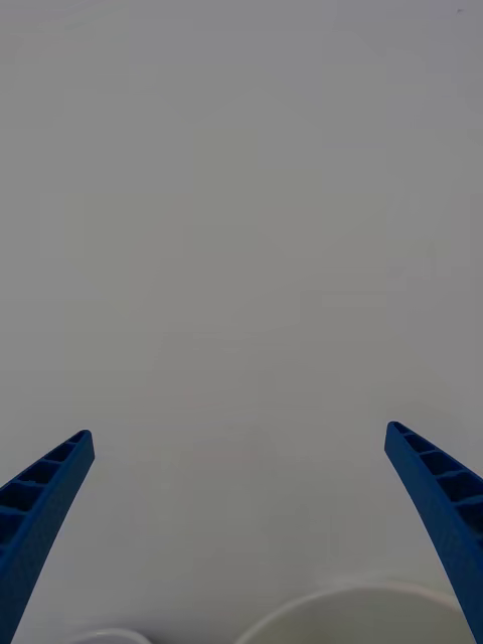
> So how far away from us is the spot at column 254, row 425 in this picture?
26.1 centimeters
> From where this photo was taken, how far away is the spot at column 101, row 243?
27.4 centimeters
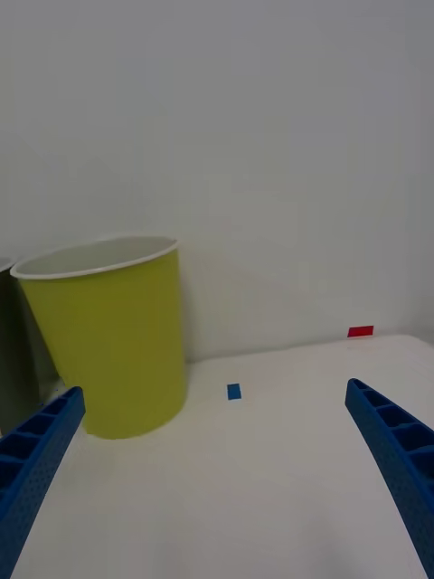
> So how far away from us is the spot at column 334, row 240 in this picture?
56.5 centimeters
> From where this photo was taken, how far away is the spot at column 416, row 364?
53.7 centimeters
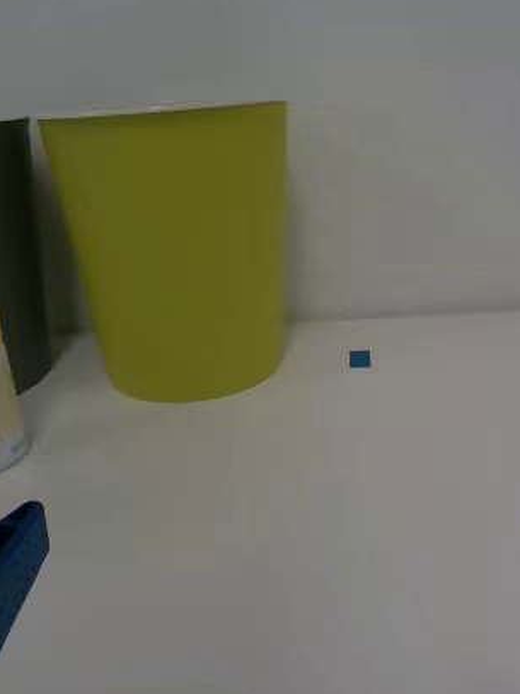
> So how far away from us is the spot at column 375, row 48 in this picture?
58.8 centimeters
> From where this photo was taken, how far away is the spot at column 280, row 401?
54.0 centimeters
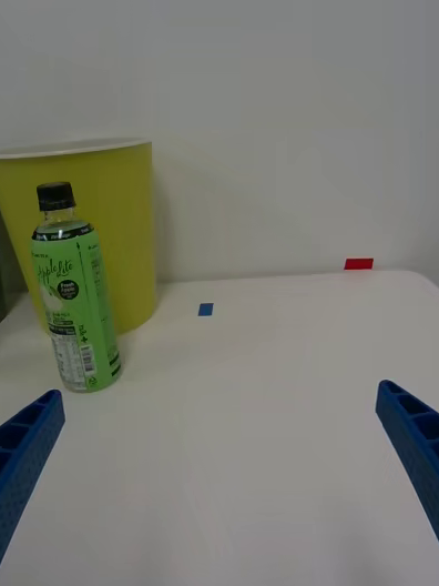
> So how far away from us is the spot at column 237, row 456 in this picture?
35.9 centimeters
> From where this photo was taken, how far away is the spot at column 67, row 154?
42.9 centimeters
